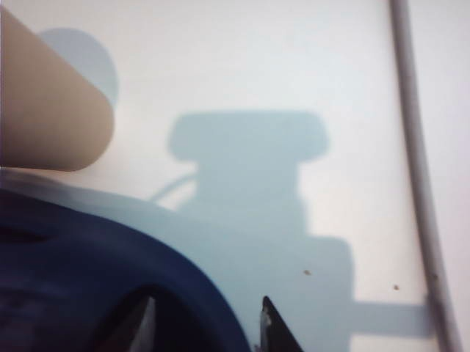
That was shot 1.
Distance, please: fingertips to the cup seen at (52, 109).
0.093 m
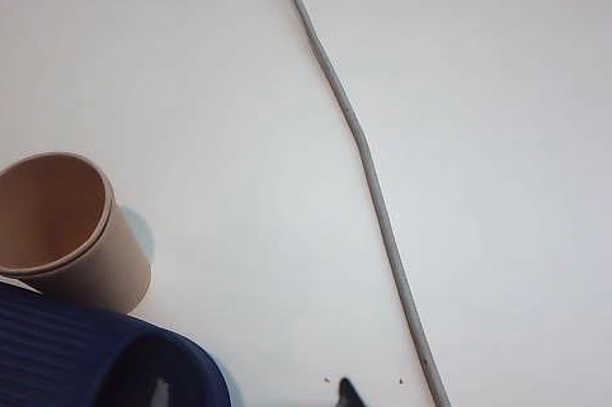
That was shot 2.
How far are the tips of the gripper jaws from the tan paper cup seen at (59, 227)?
0.299 m
